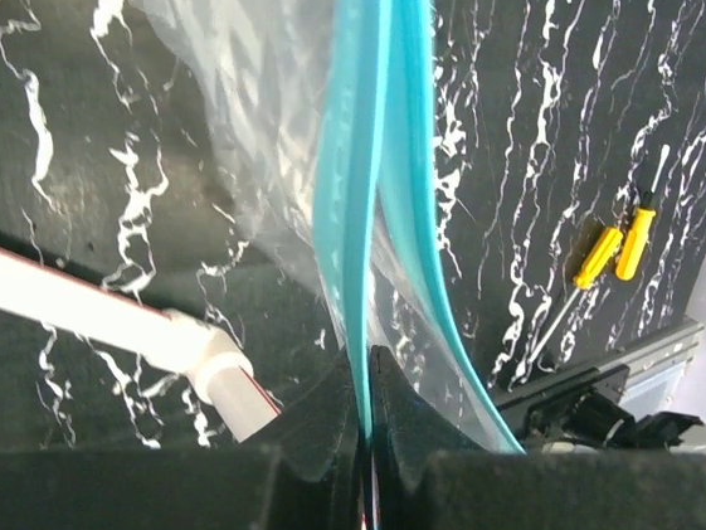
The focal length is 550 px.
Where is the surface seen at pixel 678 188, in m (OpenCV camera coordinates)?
(0.372, -0.088, 0.605)

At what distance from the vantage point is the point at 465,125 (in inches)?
15.61

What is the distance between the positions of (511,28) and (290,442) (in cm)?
38.1

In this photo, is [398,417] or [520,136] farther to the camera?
[520,136]

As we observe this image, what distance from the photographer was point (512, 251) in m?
0.48

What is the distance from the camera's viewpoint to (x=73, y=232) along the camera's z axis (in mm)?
284

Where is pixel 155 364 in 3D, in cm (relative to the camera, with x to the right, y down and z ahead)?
(-11.1, 5.6, 30.9)

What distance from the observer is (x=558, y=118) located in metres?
0.45

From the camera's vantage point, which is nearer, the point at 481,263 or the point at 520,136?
the point at 520,136

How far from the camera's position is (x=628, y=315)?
0.66 m

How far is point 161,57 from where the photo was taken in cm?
27.4

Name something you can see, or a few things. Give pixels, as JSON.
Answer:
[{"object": "zip-top bag", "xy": [229, 116]}]

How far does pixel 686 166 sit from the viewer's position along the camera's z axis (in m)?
0.59

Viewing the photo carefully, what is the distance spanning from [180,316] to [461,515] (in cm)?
30.2

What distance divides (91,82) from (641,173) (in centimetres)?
51.0

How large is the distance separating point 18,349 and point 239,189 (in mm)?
145

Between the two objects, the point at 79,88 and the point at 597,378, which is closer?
the point at 79,88

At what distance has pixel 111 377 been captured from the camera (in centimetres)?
32.5
